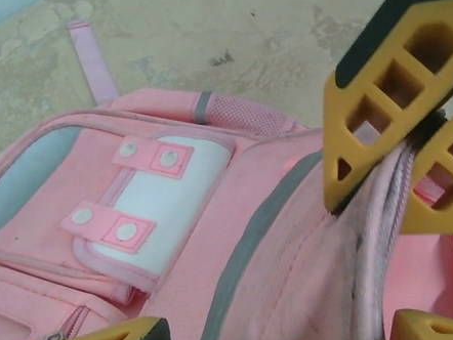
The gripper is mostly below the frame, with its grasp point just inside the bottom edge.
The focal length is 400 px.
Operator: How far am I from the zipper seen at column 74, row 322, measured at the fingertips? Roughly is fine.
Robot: Looks like 0.17 m.
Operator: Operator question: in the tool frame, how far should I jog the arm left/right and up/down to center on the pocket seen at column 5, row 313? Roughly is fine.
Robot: Move 0.15 m left and 0.09 m down.
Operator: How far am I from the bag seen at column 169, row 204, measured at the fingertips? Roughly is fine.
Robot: Looks like 0.18 m.
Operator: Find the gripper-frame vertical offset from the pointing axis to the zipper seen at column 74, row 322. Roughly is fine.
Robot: You'd move 0.09 m down.
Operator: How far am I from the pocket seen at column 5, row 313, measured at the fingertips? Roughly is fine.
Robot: Looks like 0.20 m.
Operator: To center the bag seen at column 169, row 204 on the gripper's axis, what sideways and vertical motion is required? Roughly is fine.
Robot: Move the gripper 0.07 m left and 0.05 m down.
